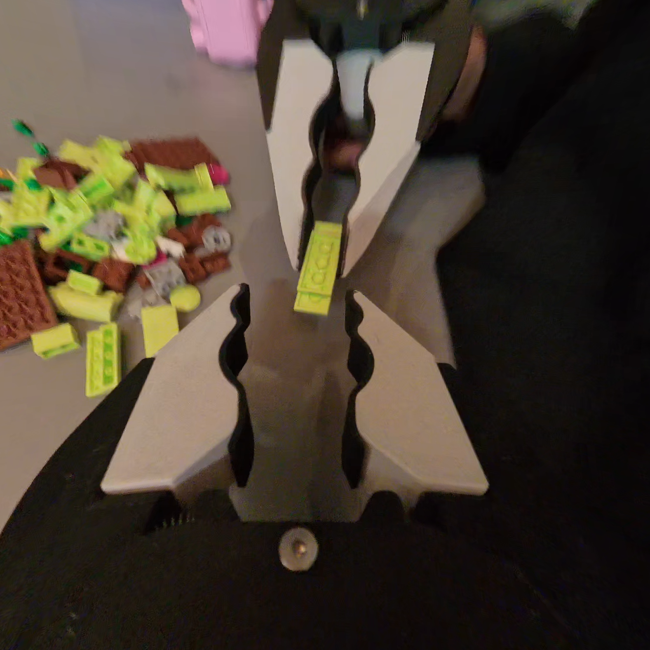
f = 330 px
How far into the scene is point column 13, row 491, counting from the camera? Answer in a sentence.
Answer:
From the lens, point column 13, row 491 is about 13 cm away.
What depth does the camera see point column 334, row 249 at? Answer in a sentence.
Answer:
Point column 334, row 249 sits 16 cm from the camera.
Of point column 489, row 243 and point column 268, row 85, which has the smaller depth? Answer in a sentence.
Answer:
Weighing point column 489, row 243 against point column 268, row 85 for camera distance, the nearer is point column 268, row 85.
Point column 334, row 249 from point column 13, row 491, distance? Answer in a sentence.
Answer:
The distance of point column 334, row 249 from point column 13, row 491 is about 17 cm.
